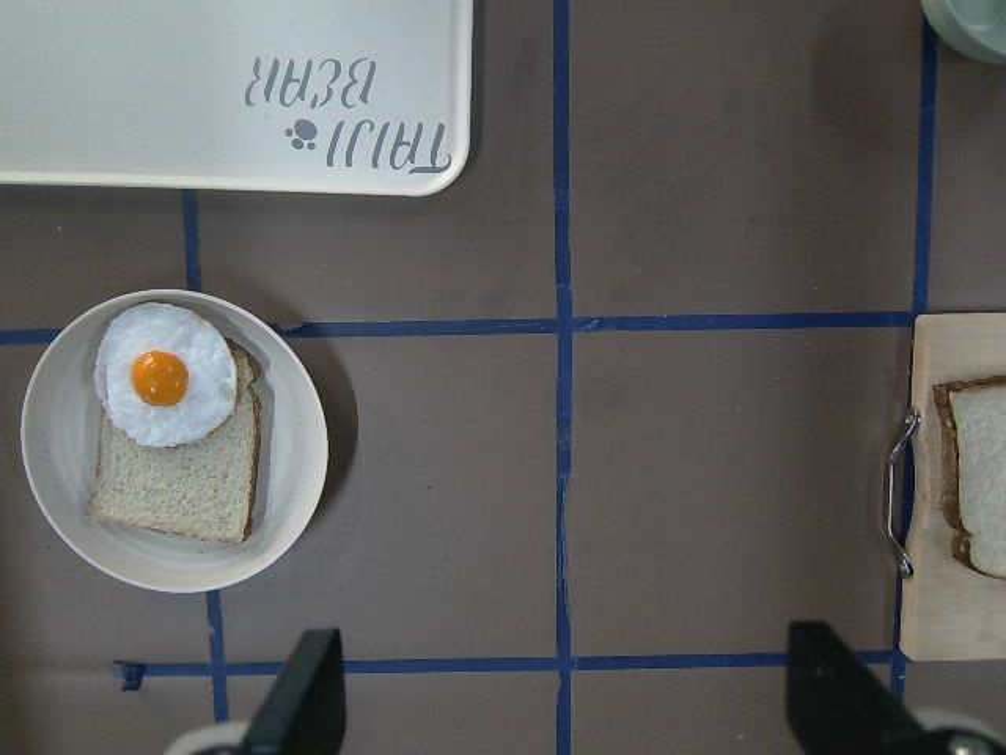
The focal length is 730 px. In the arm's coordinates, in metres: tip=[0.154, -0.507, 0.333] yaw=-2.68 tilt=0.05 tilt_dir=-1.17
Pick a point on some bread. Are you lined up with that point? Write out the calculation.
Bread: at (969, 405)
Where the gripper would land: (524, 434)
Error right in the image ≈ 0.285 m
Error up in the image ≈ 0.016 m
Image right, in the arm's axes = (cos(yaw), sin(yaw)) = (cos(-2.68), sin(-2.68)) = (-0.895, -0.445)
Image up, in the arm's axes = (-sin(yaw), cos(yaw)) = (0.445, -0.895)
Move = error right * image right + error up * image up = 0.285 * (-0.895, -0.445) + 0.016 * (0.445, -0.895) = (-0.248, -0.141) m
Target = tip + move = (0.154, -0.507) + (-0.248, -0.141) = (-0.094, -0.648) m
Length of the move = sqrt((-0.248)^2 + (-0.141)^2) = 0.285 m
Lined up (within 0.02 m)? 0.285 >= 0.02, so no
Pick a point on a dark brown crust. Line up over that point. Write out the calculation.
Dark brown crust: at (940, 392)
Where the gripper would land: (524, 434)
Error right in the image ≈ 0.270 m
Error up in the image ≈ 0.023 m
Image right, in the arm's axes = (cos(yaw), sin(yaw)) = (cos(-2.68), sin(-2.68)) = (-0.895, -0.445)
Image up, in the arm's axes = (-sin(yaw), cos(yaw)) = (0.445, -0.895)
Move = error right * image right + error up * image up = 0.270 * (-0.895, -0.445) + 0.023 * (0.445, -0.895) = (-0.231, -0.141) m
Target = tip + move = (0.154, -0.507) + (-0.231, -0.141) = (-0.077, -0.648) m
Length of the move = sqrt((-0.231)^2 + (-0.141)^2) = 0.271 m
Lined up before moving (within 0.02 m)? 0.271 >= 0.02, so no
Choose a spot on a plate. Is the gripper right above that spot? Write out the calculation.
Plate: at (60, 416)
Where the gripper would land: (524, 434)
Error right in the image ≈ -0.304 m
Error up in the image ≈ 0.022 m
Image right, in the arm's axes = (cos(yaw), sin(yaw)) = (cos(-2.68), sin(-2.68)) = (-0.895, -0.445)
Image up, in the arm's axes = (-sin(yaw), cos(yaw)) = (0.445, -0.895)
Move = error right * image right + error up * image up = -0.304 * (-0.895, -0.445) + 0.022 * (0.445, -0.895) = (0.282, 0.116) m
Target = tip + move = (0.154, -0.507) + (0.282, 0.116) = (0.436, -0.391) m
Length of the move = sqrt(0.282^2 + 0.116^2) = 0.305 m
Lined up (within 0.02 m)? 0.305 >= 0.02, so no
